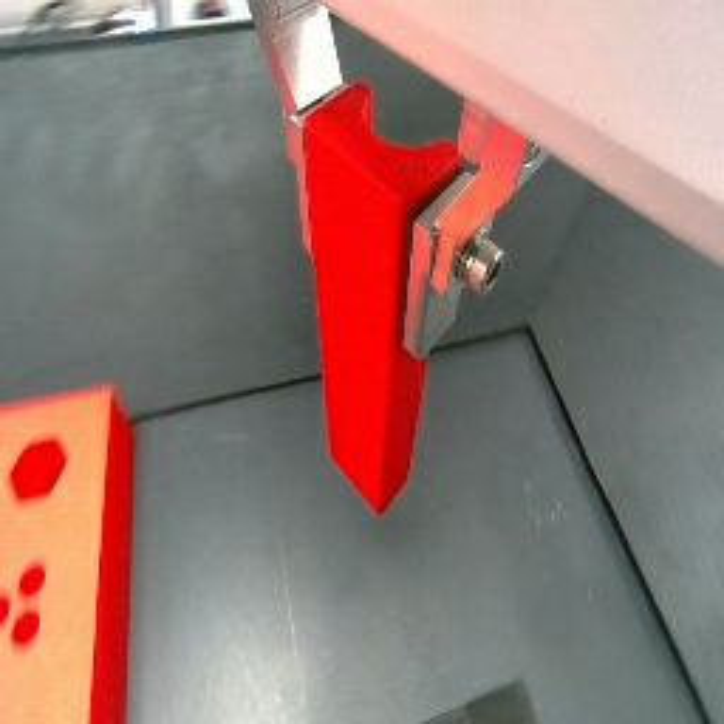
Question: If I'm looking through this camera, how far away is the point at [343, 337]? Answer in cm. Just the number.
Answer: 16.7

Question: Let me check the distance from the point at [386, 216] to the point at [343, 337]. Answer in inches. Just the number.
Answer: 2.2

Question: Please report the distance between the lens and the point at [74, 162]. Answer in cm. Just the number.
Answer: 31.8

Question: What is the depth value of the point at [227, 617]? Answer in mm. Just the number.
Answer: 302

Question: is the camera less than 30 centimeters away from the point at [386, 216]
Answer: Yep

